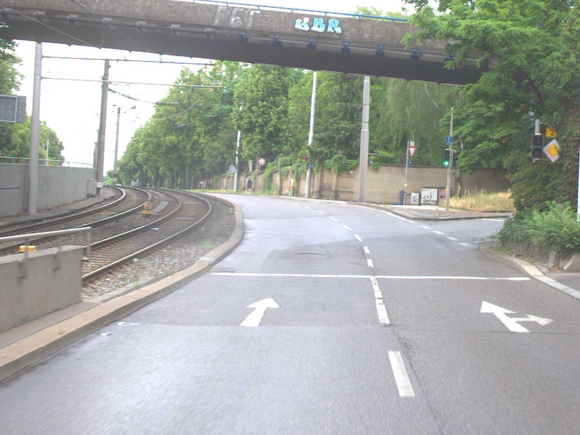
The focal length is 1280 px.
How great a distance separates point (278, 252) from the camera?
105 ft

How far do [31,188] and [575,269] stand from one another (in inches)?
1020

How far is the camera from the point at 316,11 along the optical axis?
3750 centimetres

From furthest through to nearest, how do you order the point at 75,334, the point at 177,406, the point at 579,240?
the point at 579,240 → the point at 75,334 → the point at 177,406

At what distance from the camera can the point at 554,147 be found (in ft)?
97.5

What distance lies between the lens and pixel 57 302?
14.2 m

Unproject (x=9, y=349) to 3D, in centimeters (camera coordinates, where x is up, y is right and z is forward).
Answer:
(-115, -248, 1130)

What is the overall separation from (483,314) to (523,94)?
51.4ft

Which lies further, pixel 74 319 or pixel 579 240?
pixel 579 240

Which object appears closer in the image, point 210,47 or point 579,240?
point 579,240

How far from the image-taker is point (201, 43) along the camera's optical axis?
3867 centimetres

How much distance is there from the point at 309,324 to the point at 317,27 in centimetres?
2228

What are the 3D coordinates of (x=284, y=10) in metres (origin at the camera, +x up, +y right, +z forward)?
(5.97, -0.17, 37.17)

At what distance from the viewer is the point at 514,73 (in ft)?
105

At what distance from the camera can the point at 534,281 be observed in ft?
79.2

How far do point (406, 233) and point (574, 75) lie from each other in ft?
49.0

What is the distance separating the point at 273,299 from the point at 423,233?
80.9 ft

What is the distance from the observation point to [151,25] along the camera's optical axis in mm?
36947

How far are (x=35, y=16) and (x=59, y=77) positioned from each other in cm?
997

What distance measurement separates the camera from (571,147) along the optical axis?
29748 millimetres

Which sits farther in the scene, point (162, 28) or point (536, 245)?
point (162, 28)

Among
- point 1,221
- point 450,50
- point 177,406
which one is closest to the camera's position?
point 177,406

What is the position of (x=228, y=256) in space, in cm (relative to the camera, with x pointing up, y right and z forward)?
(-87, -138, 2890)
